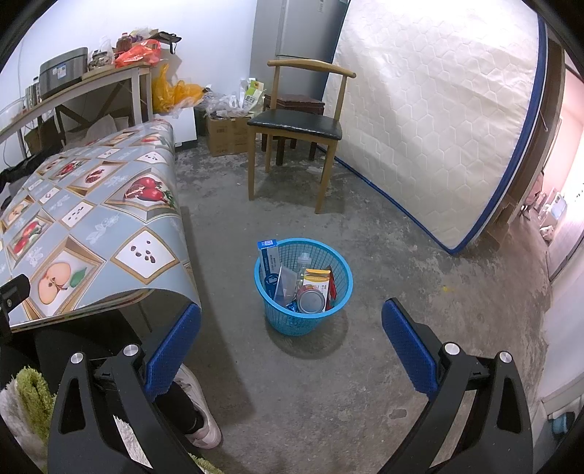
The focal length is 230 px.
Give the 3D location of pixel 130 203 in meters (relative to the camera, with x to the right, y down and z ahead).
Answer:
(-0.232, -0.056, 0.263)

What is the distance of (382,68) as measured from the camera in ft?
3.33

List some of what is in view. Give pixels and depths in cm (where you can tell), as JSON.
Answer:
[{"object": "blue box", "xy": [268, 263], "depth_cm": 52.6}, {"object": "blue mesh trash basket", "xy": [303, 321]}, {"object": "metal can", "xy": [311, 301], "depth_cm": 49.1}, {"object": "wooden chair", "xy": [296, 124], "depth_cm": 86.3}, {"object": "mattress", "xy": [431, 120], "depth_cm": 90.0}]

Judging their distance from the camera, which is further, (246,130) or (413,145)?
(246,130)

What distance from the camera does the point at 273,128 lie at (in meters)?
0.84

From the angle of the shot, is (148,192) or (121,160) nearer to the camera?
(148,192)

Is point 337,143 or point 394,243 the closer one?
point 337,143

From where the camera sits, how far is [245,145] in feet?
4.92

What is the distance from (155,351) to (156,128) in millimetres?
738

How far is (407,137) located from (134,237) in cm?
133.9

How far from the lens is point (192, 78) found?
156.5 centimetres

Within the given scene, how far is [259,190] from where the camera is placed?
47.20 inches

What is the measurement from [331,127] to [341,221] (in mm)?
459

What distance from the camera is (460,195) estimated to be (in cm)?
88.5

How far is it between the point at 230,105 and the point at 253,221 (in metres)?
0.94

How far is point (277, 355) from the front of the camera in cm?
59.3

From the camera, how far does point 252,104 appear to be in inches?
60.76

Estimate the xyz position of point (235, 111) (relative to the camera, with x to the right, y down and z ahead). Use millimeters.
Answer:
(-373, -898, 1336)
